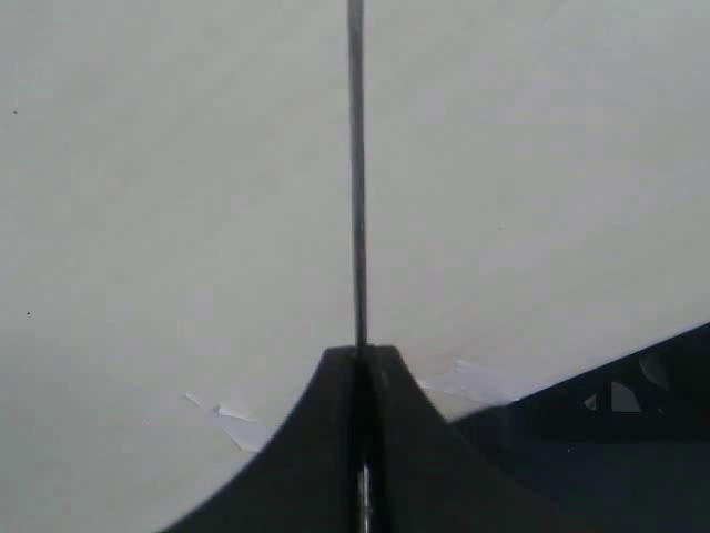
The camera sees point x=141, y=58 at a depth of 0.21 meters.
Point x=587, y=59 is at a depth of 0.19 meters.
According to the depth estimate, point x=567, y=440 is 0.25 meters from the camera.
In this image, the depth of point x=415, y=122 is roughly 0.21 meters.
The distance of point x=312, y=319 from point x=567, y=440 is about 0.13 meters.
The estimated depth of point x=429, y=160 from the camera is 0.21 meters.
